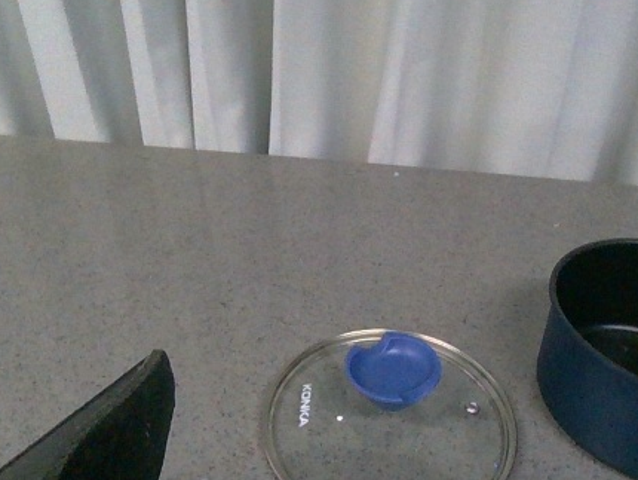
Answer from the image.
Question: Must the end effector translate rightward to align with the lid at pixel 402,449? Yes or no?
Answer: Yes

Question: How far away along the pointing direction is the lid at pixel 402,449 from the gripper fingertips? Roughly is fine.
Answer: 19cm

